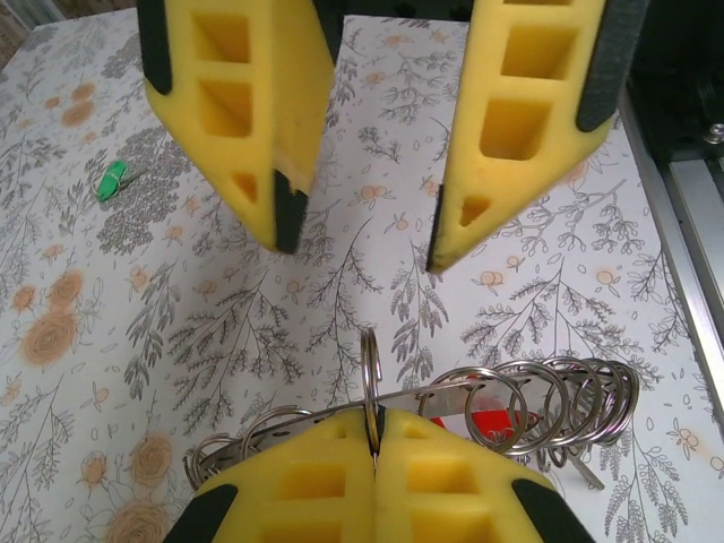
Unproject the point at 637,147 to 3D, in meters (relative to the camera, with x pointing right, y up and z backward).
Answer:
(0.195, 0.089, -0.313)

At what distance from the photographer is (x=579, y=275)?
0.272 meters

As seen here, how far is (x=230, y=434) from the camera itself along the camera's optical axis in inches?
10.47

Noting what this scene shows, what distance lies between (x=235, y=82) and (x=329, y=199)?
268 mm

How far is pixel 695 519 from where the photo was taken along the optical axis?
20.1cm

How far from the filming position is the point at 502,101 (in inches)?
2.87

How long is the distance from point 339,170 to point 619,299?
222 millimetres

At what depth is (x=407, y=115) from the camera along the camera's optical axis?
14.76 inches

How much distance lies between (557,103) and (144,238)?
364 mm

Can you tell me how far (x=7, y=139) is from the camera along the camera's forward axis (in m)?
0.488

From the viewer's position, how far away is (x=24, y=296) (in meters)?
0.360

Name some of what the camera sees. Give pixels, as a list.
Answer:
- keyring [369, 364]

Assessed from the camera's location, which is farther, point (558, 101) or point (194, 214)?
point (194, 214)

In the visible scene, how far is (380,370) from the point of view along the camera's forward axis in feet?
0.872

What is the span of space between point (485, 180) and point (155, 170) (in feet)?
1.322

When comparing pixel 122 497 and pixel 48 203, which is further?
pixel 48 203

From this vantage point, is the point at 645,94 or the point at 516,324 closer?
the point at 516,324

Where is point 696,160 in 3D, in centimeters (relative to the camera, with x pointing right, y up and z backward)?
(22.6, 7.7, -29.7)
